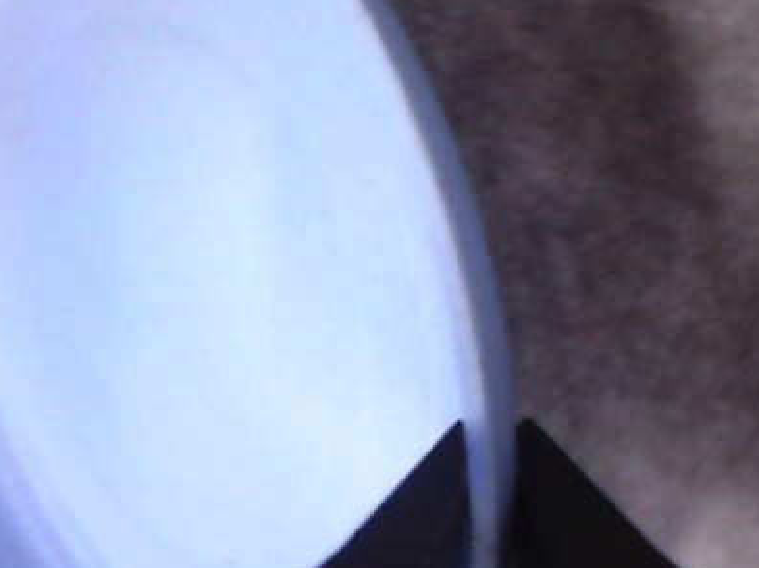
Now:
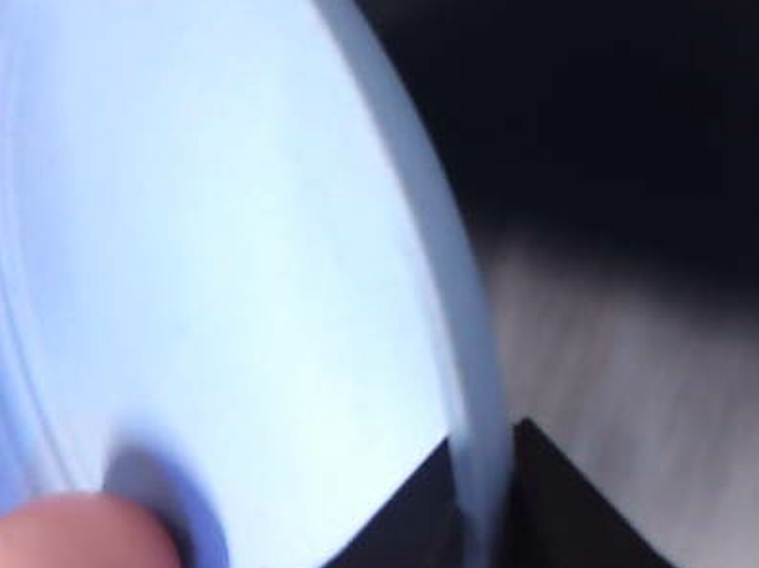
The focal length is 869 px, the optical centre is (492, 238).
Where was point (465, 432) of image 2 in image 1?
moved
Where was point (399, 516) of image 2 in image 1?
on the gripper
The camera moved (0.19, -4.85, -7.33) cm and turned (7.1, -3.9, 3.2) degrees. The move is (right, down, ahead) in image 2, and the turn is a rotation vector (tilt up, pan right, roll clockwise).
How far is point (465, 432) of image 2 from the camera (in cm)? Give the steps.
Match in image 1: it moved, so can't triangulate
Estimated depth ≈ 9.1 cm
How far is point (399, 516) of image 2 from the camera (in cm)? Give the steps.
Match in image 1: it moves with the camera, so can't triangulate
Estimated depth ≈ 9.3 cm
